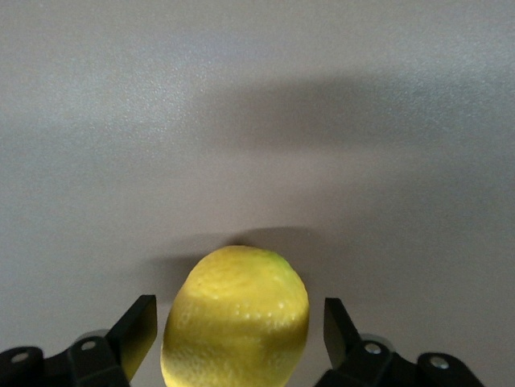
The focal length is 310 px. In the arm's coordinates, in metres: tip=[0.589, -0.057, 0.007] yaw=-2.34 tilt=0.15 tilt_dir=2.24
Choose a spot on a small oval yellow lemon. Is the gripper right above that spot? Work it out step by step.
Small oval yellow lemon: pixel (236, 322)
Where the gripper would land: (241, 303)
Offset right in the image ≈ 0.003 m
Offset up in the image ≈ 0.027 m, after correcting for the viewing angle (in raw pixels, the point is below the landing spot)
Image right, in the arm's axes = (cos(yaw), sin(yaw)) = (cos(-2.34), sin(-2.34)) = (-0.696, -0.718)
Image up, in the arm's axes = (-sin(yaw), cos(yaw)) = (0.718, -0.696)
Move = offset right × image right + offset up × image up = 0.003 × (-0.696, -0.718) + 0.027 × (0.718, -0.696) = (0.017, -0.021) m
Goal = tip + move = (0.589, -0.057) + (0.017, -0.021) = (0.606, -0.078) m
Distance to move = √(0.017² + (-0.021)²) = 0.027 m
Lined up (within 0.02 m)? 0.027 ≥ 0.02, so no
